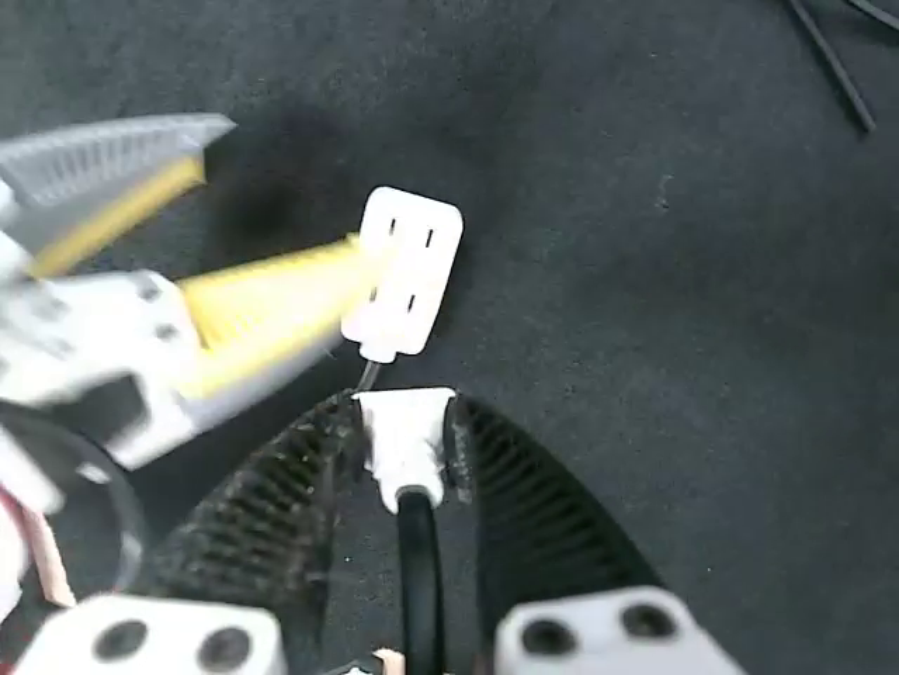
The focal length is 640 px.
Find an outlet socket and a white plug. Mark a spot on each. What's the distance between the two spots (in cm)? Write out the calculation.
Outlet socket: at (408, 266), depth ≈ 19.9 cm
White plug: at (408, 438), depth ≈ 13.3 cm
Gap across the image ≈ 4.2 cm
Depth gap = 19.9 - 13.3 = 6.6 cm
Distance = sqrt(gap across the image^2 + depth gap^2) = sqrt(4.2^2 + 6.6^2) = 7.8 cm
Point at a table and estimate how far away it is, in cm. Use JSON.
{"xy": [676, 281], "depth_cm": 21.8}
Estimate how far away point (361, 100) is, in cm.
20.1
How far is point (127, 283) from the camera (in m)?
0.131
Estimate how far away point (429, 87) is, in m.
0.199
